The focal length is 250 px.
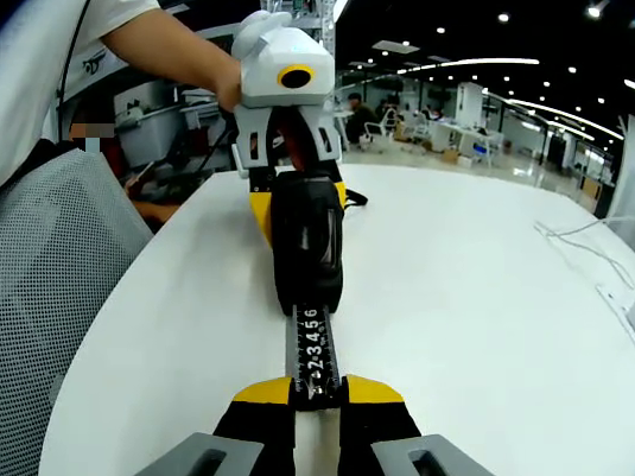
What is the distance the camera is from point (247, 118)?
0.675 feet

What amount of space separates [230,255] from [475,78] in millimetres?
6242

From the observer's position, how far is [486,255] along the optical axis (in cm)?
23.2

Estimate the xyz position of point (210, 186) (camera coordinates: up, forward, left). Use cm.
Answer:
(10.1, 45.0, 20.6)

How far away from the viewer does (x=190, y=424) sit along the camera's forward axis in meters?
0.10

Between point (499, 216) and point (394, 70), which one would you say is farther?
point (394, 70)

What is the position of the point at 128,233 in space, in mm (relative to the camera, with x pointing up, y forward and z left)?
(10, 263, 247)

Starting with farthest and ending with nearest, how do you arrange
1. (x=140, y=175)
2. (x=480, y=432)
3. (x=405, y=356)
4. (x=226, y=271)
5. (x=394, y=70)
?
(x=394, y=70) > (x=140, y=175) > (x=226, y=271) > (x=405, y=356) > (x=480, y=432)

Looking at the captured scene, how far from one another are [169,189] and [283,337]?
1.19 metres

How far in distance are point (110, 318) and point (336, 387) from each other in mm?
200

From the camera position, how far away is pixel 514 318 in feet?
0.50

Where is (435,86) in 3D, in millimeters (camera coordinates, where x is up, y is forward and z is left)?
(3562, 4593, -2691)

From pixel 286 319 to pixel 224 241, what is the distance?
5.36 inches

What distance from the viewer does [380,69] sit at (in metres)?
4.66

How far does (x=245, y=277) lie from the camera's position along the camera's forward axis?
21.5cm

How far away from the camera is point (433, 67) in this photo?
432.7 centimetres

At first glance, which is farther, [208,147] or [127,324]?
[208,147]

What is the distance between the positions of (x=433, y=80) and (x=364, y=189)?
606.0 cm

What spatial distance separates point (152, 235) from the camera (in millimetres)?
304

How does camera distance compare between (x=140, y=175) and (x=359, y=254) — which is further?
(x=140, y=175)

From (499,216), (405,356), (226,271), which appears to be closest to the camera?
(405,356)

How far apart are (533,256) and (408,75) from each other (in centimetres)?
607.7

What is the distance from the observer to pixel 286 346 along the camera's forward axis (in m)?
0.15
